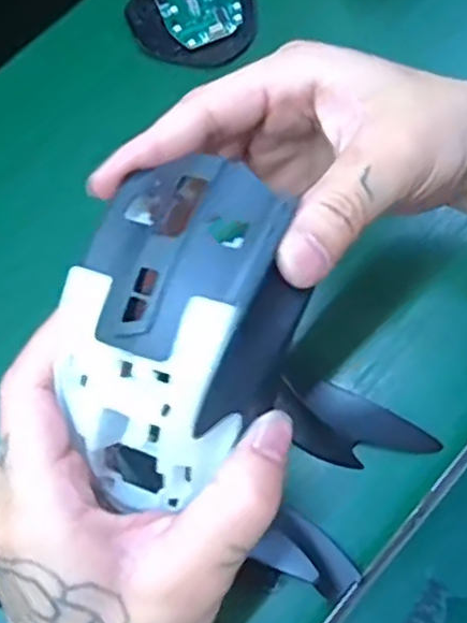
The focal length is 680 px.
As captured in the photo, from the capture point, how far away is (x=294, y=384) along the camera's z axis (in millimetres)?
318

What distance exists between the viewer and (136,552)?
0.22m

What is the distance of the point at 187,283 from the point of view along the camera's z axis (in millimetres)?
200

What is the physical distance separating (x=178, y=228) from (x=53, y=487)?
0.08m

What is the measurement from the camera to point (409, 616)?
30.7 cm

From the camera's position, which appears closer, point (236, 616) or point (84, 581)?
point (84, 581)

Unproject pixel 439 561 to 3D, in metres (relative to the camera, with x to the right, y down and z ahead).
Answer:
(0.093, 0.111, 0.310)

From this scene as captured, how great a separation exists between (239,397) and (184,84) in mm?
237

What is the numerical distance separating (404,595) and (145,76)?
300 millimetres

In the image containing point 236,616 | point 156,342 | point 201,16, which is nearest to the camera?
point 156,342

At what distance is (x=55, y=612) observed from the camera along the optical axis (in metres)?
0.21

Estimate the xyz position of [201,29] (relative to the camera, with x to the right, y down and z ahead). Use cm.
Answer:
(-1.9, -16.3, 38.3)

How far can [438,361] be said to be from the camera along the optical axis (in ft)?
1.13

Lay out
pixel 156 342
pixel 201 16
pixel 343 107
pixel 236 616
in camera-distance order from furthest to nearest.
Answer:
1. pixel 201 16
2. pixel 236 616
3. pixel 343 107
4. pixel 156 342

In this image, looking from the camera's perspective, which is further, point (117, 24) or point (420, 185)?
point (117, 24)

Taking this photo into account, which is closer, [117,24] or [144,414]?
[144,414]

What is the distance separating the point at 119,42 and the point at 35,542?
0.29 m

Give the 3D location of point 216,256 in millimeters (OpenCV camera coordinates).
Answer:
(-5, -17, 203)

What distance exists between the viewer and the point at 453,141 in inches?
8.79

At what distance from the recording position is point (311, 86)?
0.743 feet

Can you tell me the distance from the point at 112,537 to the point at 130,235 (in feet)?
0.30

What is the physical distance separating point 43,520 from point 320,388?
151 millimetres

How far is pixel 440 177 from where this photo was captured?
222mm
